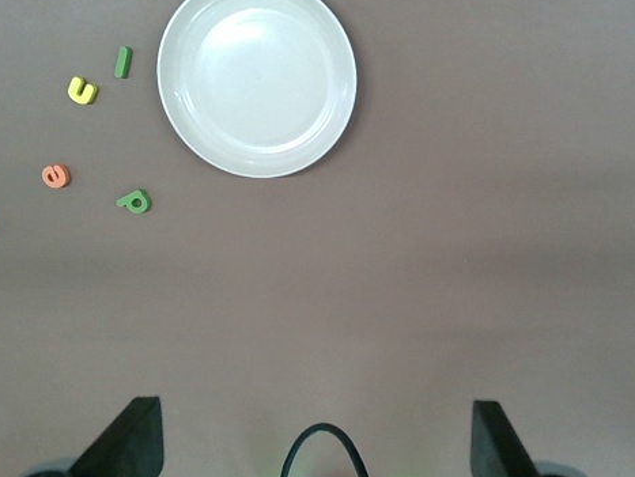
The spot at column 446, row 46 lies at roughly 21 inches from the camera.
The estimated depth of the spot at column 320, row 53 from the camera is 21 inches.
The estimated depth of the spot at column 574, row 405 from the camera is 26 inches.
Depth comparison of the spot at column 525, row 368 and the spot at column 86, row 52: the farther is the spot at column 525, row 368.
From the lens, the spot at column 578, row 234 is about 23 inches away.
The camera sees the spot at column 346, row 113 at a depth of 21 inches.
